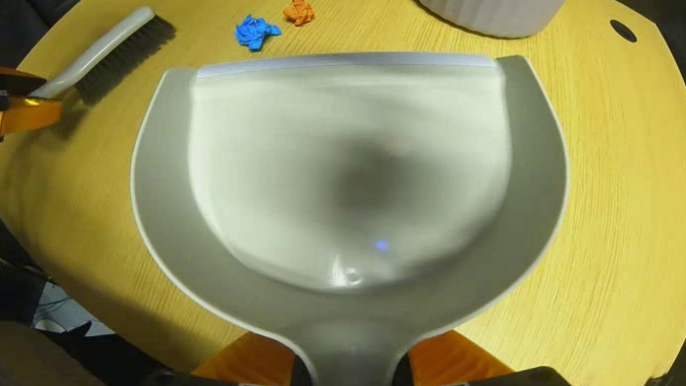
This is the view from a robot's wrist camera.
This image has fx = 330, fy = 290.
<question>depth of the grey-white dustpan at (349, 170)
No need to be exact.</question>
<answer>About 7 in</answer>
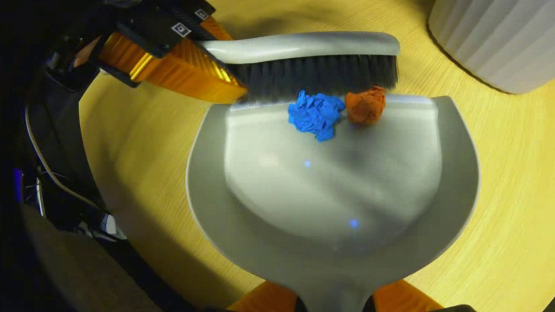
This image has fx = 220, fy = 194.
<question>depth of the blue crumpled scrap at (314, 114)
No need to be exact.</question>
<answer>About 7 in</answer>
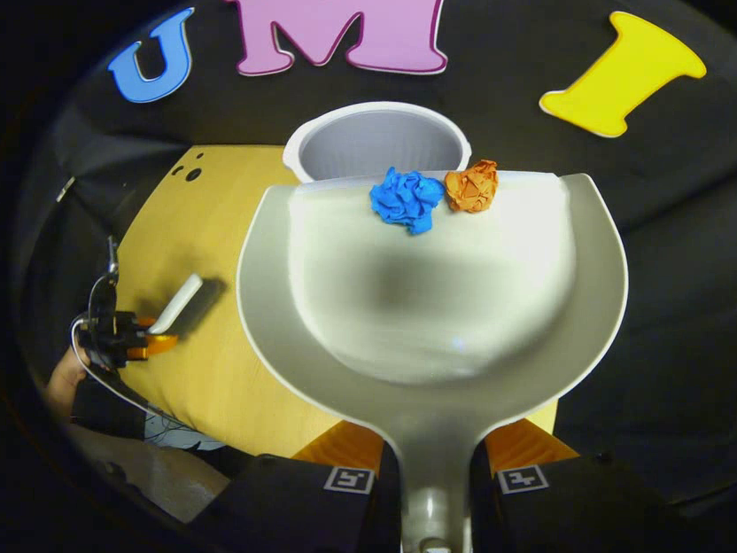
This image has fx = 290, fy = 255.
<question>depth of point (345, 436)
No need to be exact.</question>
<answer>About 4 in</answer>
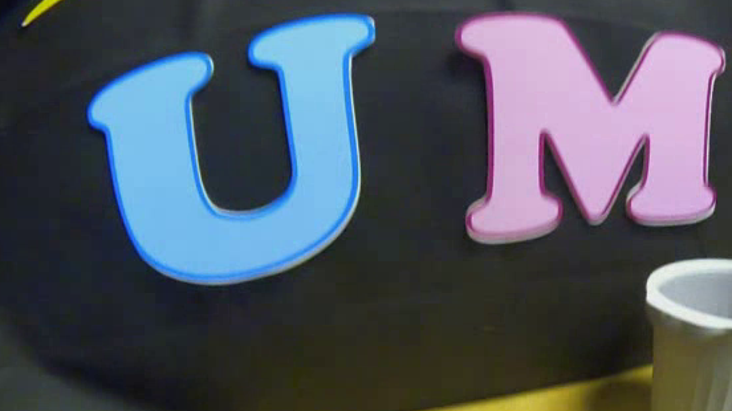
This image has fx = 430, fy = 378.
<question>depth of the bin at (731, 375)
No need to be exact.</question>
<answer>About 9 in</answer>
